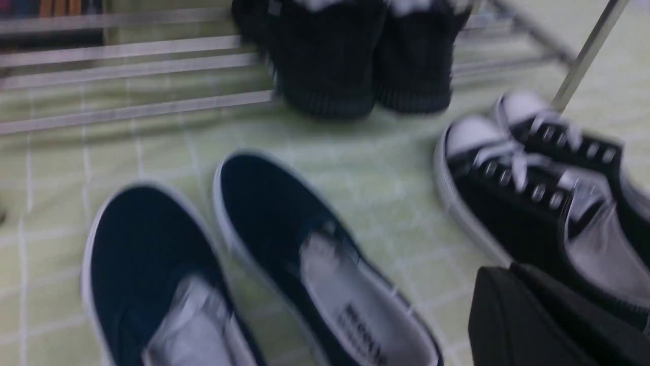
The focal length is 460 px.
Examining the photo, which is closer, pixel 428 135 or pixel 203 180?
pixel 203 180

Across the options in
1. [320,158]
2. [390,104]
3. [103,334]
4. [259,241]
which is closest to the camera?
[103,334]

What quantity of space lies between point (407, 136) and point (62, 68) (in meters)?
0.395

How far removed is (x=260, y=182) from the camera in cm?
38.9

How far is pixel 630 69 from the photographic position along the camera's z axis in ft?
2.517

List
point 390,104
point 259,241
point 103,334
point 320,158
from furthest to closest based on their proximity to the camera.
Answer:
1. point 320,158
2. point 390,104
3. point 259,241
4. point 103,334

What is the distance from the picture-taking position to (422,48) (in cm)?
42.3

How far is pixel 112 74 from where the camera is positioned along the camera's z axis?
0.494 meters

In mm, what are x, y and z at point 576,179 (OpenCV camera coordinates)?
(216, -8, 401)

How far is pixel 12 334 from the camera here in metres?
0.325

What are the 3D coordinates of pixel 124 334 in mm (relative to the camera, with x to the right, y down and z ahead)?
(-129, 92, 292)

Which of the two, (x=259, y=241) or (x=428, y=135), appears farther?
(x=428, y=135)

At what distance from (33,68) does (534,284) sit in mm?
556

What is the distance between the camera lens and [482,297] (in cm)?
10.9

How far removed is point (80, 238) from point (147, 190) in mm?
70

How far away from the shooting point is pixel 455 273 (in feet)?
1.370

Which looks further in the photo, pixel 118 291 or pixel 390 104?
pixel 390 104

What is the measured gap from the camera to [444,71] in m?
0.437

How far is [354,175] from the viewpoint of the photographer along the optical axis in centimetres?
49.0

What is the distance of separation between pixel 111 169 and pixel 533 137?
0.402m

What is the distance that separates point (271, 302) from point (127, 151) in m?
0.223

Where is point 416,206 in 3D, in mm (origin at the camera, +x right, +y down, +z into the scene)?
(91, 18, 471)

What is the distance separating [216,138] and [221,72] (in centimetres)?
12.8
